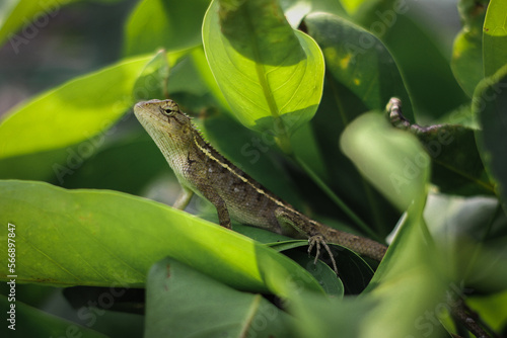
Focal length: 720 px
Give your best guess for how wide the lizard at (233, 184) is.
0.8 in
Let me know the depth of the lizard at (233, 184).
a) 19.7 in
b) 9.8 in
b
